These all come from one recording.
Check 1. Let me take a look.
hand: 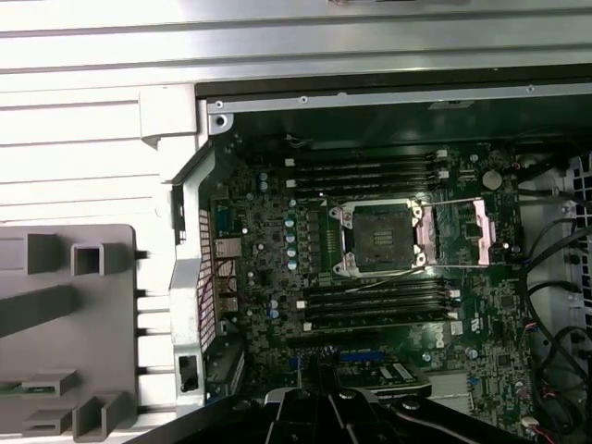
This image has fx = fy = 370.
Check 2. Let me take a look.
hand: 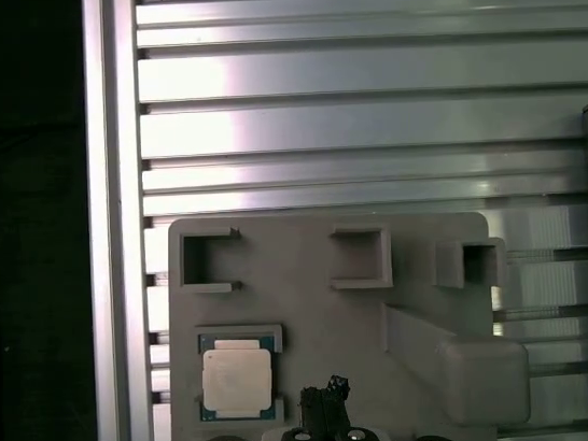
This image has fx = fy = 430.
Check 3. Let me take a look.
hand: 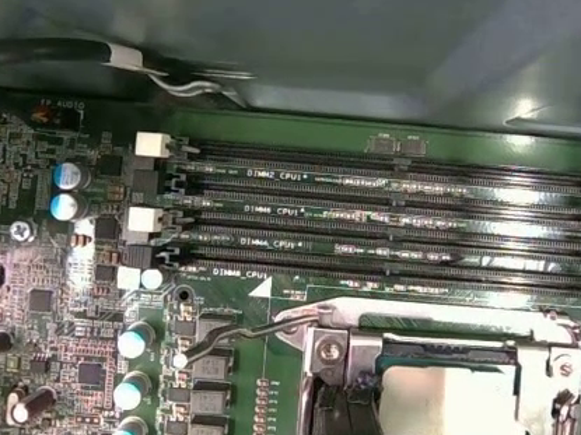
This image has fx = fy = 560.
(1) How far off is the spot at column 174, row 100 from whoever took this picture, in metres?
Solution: 0.162
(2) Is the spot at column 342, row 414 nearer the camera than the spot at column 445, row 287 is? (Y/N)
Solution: Y
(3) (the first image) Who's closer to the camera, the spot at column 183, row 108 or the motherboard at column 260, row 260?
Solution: spot at column 183, row 108
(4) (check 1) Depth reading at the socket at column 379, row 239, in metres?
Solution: 0.362
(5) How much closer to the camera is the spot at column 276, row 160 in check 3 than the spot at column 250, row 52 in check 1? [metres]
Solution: 0.218
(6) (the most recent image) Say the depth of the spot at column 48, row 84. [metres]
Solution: 0.155
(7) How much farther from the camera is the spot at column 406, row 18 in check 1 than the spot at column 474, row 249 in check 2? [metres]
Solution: 0.126
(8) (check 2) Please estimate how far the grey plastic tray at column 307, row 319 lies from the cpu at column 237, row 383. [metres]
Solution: 0.061
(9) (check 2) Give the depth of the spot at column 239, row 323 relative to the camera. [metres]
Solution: 0.283
